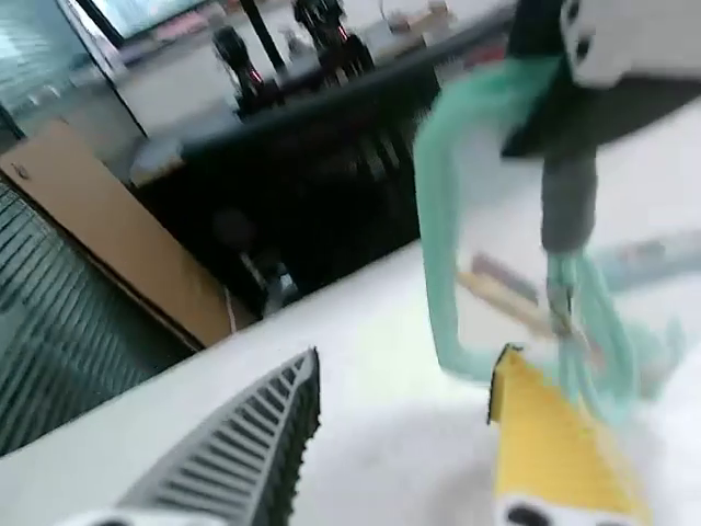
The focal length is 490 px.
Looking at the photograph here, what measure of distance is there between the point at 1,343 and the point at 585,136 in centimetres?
94.3

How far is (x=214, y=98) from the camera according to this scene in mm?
2219

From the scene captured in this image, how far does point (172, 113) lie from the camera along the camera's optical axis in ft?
7.244

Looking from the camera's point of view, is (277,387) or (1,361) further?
(1,361)

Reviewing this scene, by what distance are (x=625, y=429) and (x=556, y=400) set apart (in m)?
0.246

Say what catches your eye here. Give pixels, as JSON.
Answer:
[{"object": "brown board", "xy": [100, 237]}, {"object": "pouch", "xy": [433, 218]}]

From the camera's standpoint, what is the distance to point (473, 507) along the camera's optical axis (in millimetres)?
312

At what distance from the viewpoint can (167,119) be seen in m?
2.213

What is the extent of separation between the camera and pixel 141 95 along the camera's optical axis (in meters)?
2.158

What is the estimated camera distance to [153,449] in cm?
50.3

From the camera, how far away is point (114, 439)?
54.7 cm

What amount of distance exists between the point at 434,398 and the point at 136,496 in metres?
0.335

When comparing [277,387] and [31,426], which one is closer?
[277,387]

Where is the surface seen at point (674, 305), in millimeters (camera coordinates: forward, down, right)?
(366, 34, 238)

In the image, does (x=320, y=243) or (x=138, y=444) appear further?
(x=320, y=243)

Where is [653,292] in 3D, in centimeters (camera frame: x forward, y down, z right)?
(38.4, 2.5, 23.4)

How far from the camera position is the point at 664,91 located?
124 mm

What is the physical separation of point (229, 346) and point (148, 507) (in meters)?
0.520
